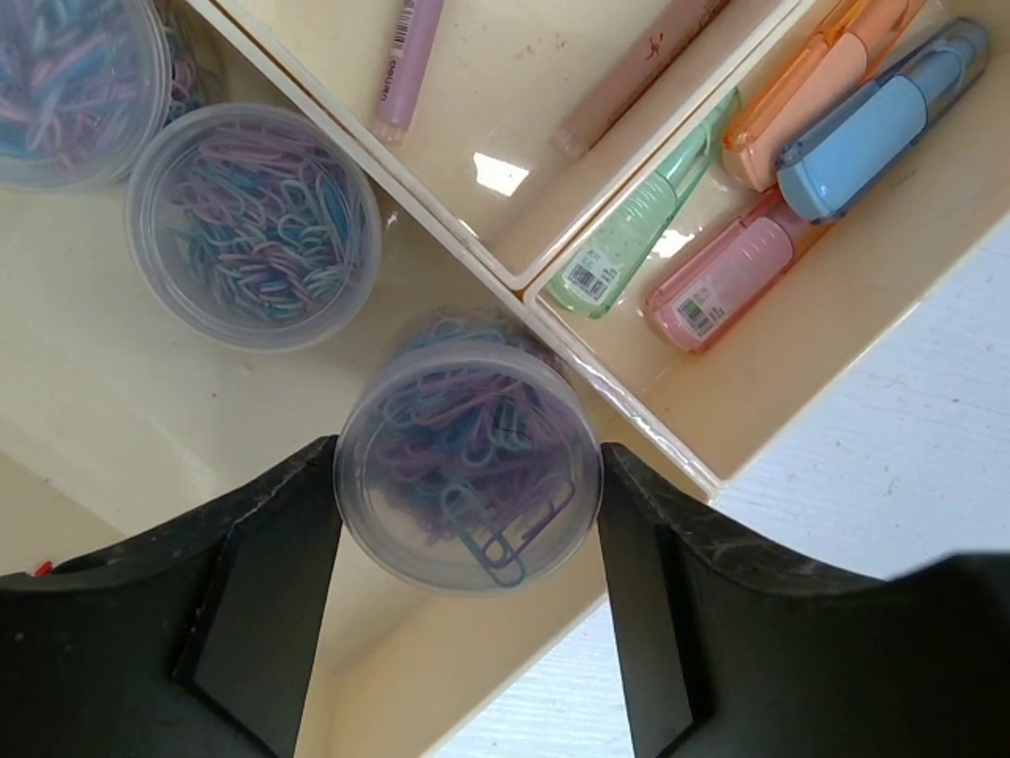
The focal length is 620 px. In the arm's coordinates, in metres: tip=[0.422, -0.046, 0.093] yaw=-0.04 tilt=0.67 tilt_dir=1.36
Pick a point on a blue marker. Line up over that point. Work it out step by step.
Blue marker: at (846, 150)
Spot straight below the gripper: (470, 454)
Gap right in the picture ≈ 0.114 m
Gap up in the picture ≈ 0.077 m
Picture right, in the arm's axes = (cos(yaw), sin(yaw)) = (cos(-0.04), sin(-0.04)) = (0.999, -0.040)
Picture up, in the arm's axes = (-sin(yaw), cos(yaw)) = (0.040, 0.999)
Move = gap right × picture right + gap up × picture up = 0.114 × (0.999, -0.040) + 0.077 × (0.040, 0.999) = (0.117, 0.072) m
Target = tip + move = (0.422, -0.046) + (0.117, 0.072) = (0.539, 0.026) m
Length of the move = √(0.117² + 0.072²) = 0.137 m
Lined up before the move (within 0.02 m)? 0.137 ≥ 0.02, so no
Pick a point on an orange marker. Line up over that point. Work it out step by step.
Orange marker: at (857, 35)
Spot straight below the gripper: (470, 454)
Gap right in the picture ≈ 0.120 m
Gap up in the picture ≈ 0.110 m
Picture right, in the arm's axes = (cos(yaw), sin(yaw)) = (cos(-0.04), sin(-0.04)) = (0.999, -0.040)
Picture up, in the arm's axes = (-sin(yaw), cos(yaw)) = (0.040, 0.999)
Move = gap right × picture right + gap up × picture up = 0.120 × (0.999, -0.040) + 0.110 × (0.040, 0.999) = (0.124, 0.105) m
Target = tip + move = (0.422, -0.046) + (0.124, 0.105) = (0.546, 0.059) m
Length of the move = √(0.124² + 0.105²) = 0.162 m
Lined up before the move (within 0.02 m)? 0.162 ≥ 0.02, so no
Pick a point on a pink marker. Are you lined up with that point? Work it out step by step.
Pink marker: at (706, 296)
Spot straight below the gripper: (470, 454)
Gap right in the picture ≈ 0.082 m
Gap up in the picture ≈ 0.033 m
Picture right, in the arm's axes = (cos(yaw), sin(yaw)) = (cos(-0.04), sin(-0.04)) = (0.999, -0.040)
Picture up, in the arm's axes = (-sin(yaw), cos(yaw)) = (0.040, 0.999)
Move = gap right × picture right + gap up × picture up = 0.082 × (0.999, -0.040) + 0.033 × (0.040, 0.999) = (0.083, 0.030) m
Target = tip + move = (0.422, -0.046) + (0.083, 0.030) = (0.505, -0.016) m
Length of the move = √(0.083² + 0.030²) = 0.088 m
Lined up (within 0.02 m)? 0.088 ≥ 0.02, so no
